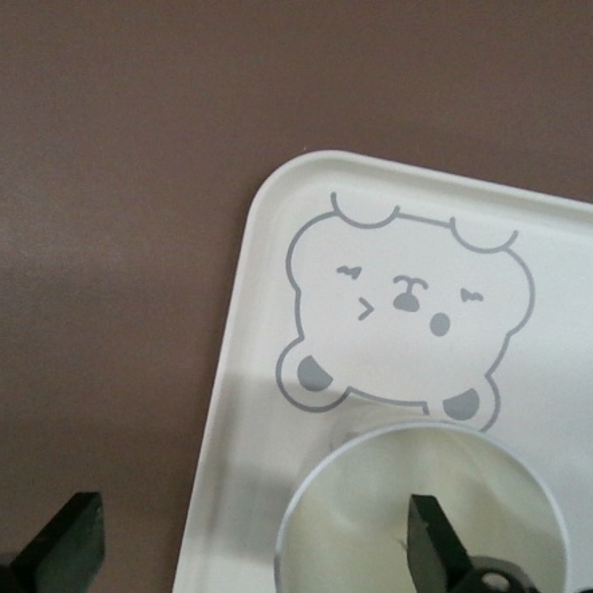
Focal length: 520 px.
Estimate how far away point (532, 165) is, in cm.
21.5
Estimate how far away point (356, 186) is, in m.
0.212
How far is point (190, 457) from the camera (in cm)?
21.8
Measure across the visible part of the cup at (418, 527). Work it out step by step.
Actual span ≈ 10.0 cm
Edge pixels: (275, 564), (546, 496)
Span in pixels = √((546 - 275)² + (564 - 496)²) = 279 px
